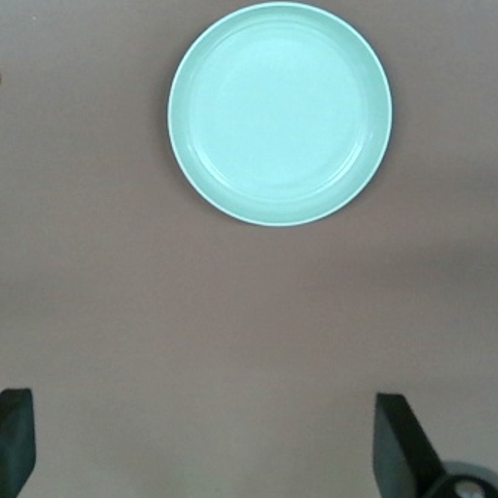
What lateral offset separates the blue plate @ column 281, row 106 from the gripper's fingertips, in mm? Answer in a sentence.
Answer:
To line the gripper up with the blue plate @ column 281, row 106, it needs to move 46 millimeters right.
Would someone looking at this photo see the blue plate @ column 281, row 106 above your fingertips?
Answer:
Yes.
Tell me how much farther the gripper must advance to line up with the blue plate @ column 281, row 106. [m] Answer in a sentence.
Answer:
The remaining forward travel before the fingers are even with the blue plate @ column 281, row 106 is 0.381 meters.
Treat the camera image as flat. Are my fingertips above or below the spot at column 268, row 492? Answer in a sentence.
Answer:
The fingertips appear above the spot at column 268, row 492 in the camera image.
